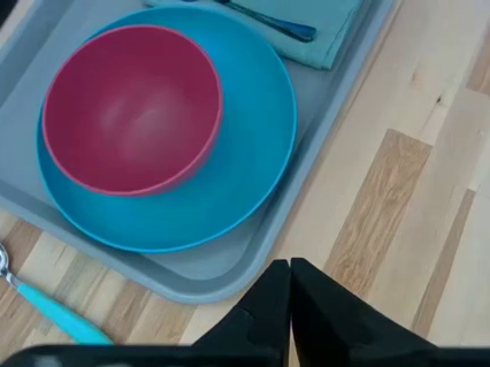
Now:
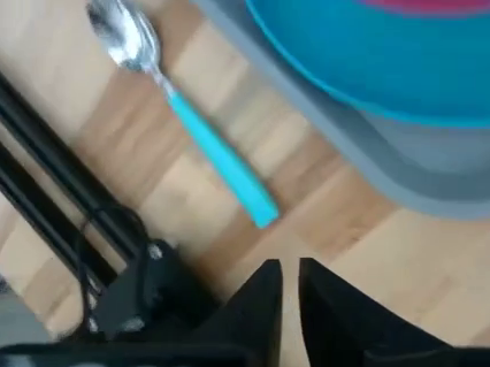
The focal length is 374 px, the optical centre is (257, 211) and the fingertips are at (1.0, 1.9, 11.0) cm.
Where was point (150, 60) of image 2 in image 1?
[0, 266]
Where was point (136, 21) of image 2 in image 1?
out of view
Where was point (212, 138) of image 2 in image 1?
[56, 308]
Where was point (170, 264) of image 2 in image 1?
out of view
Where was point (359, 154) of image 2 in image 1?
[156, 284]
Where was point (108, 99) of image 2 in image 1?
out of view
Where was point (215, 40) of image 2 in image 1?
[51, 243]
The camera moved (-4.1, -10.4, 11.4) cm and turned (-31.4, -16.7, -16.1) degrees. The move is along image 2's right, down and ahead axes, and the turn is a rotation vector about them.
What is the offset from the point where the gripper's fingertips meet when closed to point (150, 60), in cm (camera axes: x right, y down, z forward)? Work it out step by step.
Match in image 1: (0, 266)
Lens distortion: small
Without the rotation = (0, 266) rotated by (31.4, 16.7, 16.1) degrees = (142, 1)
Parallax in y = 1 - 60 = -59 px
Pixels from centre = 1 - 211 = -210 px
Depth = (focal length · move down - pixels from centre · move ahead) / parallax = (374 · (-10.4) - (-210) · 11.4) / (-59) = (-3889.6 - (-2394)) / (-59) = -1495.6 / (-59) = 25.3 cm
Right of the camera = (x - centre x) · depth / focal length = (150 - 257) · 25.3 / 374 = -7.2 cm
Down from the camera = (y - centre y) · depth / focal length = (60 - 211) · 25.3 / 374 = -10.2 cm
From the fingertips = (right, down, depth) - fingertips = (-7.2, -10.2, 25.3) - (1.0, 1.9, 11.0) = (-8.2, -12.1, 14.3) cm
Would closing now pinch that exact spot? no
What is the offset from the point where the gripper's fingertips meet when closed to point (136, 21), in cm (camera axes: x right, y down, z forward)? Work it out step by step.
Match in image 1: out of view, so can't triangulate
Depth by eye ≈ 24.9 cm
Right of the camera ≈ -8.2 cm
Down from the camera ≈ -12.8 cm
From the fingertips = (right, down, depth) - fingertips = (-8.2, -12.8, 24.9) - (1.0, 1.9, 11.0) = (-9.2, -14.7, 13.9) cm
Would closing now pinch that exact spot? no
